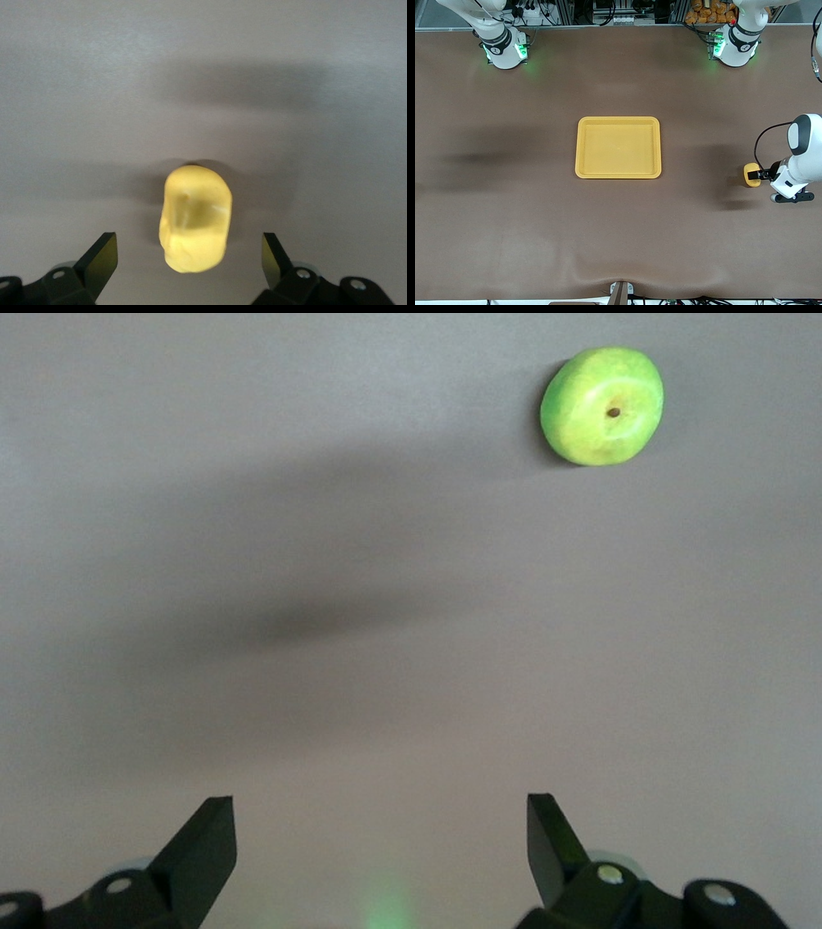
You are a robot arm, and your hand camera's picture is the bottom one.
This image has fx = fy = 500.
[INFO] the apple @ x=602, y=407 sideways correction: 5.6 inches to the right
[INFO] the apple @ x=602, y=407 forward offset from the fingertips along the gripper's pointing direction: 7.6 inches
